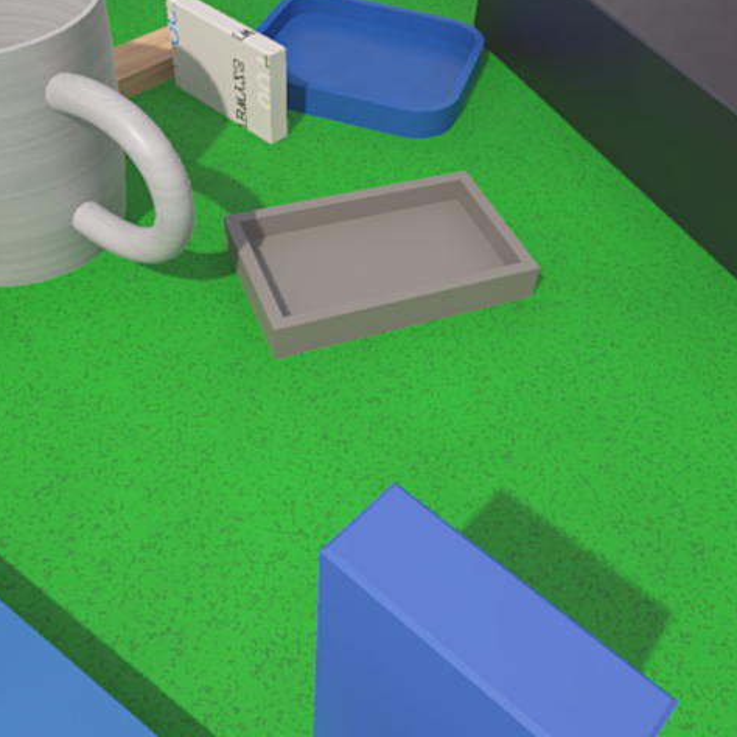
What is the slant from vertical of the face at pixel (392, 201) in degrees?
1°.
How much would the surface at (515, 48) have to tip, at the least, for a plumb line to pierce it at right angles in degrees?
90°.
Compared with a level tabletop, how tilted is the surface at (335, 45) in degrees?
0°.
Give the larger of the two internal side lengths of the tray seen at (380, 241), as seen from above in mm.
76 millimetres.
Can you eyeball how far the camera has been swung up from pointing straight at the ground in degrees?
42°.
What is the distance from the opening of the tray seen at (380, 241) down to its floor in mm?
8 millimetres.
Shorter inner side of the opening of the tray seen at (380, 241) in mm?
44 millimetres.
